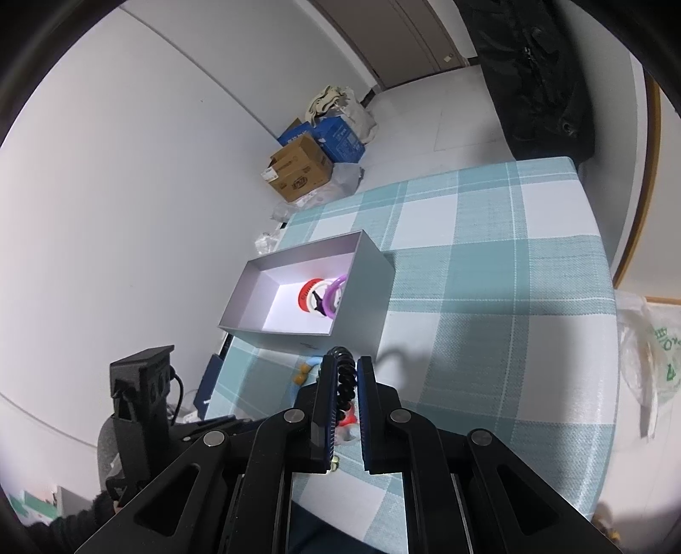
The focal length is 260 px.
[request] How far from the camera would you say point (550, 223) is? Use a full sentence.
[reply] The depth of point (550, 223) is 174 millimeters.
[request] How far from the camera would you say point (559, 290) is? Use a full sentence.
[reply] The depth of point (559, 290) is 148 millimeters.
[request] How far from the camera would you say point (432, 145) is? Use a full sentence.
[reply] The depth of point (432, 145) is 1057 millimeters.
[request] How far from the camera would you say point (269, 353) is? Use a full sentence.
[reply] The depth of point (269, 353) is 301 millimeters.
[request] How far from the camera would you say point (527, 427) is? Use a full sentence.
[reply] The depth of point (527, 427) is 122 millimeters.
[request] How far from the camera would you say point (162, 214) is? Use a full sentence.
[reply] The depth of point (162, 214) is 835 millimeters.
